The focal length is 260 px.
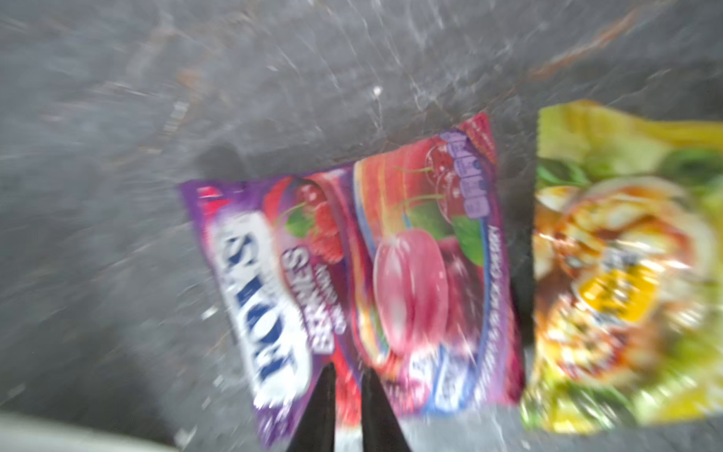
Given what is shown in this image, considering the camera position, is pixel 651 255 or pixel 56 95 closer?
pixel 651 255

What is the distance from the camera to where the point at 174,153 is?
146mm

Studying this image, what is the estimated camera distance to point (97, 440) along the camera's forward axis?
0.441 feet

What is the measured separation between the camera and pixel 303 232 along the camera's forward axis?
0.12m

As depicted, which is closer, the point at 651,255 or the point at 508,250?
the point at 651,255

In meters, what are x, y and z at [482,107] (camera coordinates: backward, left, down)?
(-0.143, -0.063, -0.059)

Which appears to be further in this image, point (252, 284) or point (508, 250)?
point (508, 250)

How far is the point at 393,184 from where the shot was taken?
0.371 ft

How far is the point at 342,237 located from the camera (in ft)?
0.37

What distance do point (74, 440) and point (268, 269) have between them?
134 mm

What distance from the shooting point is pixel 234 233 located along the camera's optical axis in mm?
123

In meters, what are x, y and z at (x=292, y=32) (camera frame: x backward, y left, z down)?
(-0.142, 0.038, -0.098)

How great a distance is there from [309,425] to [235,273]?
80mm

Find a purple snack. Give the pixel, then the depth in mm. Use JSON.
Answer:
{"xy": [355, 286], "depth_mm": 117}

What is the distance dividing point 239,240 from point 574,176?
0.466 ft

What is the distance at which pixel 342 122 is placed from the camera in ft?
0.47

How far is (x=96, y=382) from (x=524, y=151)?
0.917ft

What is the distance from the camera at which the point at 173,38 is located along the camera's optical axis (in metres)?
0.14
